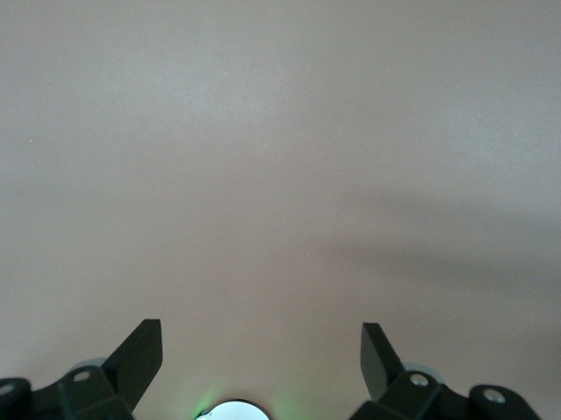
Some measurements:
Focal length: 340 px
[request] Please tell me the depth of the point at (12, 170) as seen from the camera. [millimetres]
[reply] 632 mm
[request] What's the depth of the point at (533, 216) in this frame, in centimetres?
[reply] 57.9 cm
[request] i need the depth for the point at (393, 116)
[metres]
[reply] 0.565 m
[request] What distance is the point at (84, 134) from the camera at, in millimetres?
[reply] 609 mm
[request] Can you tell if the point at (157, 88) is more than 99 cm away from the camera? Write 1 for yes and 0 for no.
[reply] 0
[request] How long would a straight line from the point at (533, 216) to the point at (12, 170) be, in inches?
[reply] 37.1 in
